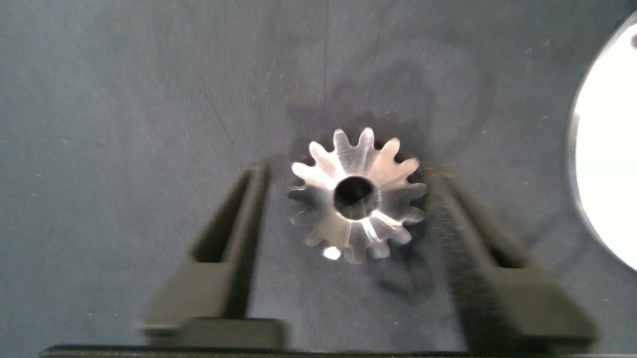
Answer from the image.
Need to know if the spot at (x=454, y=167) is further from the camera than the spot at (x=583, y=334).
Yep
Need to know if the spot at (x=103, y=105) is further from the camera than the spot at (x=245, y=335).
Yep
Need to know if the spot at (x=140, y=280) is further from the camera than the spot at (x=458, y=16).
Yep
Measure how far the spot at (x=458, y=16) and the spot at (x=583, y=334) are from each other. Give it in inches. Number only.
4.7
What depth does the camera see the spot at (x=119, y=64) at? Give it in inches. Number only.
5.8
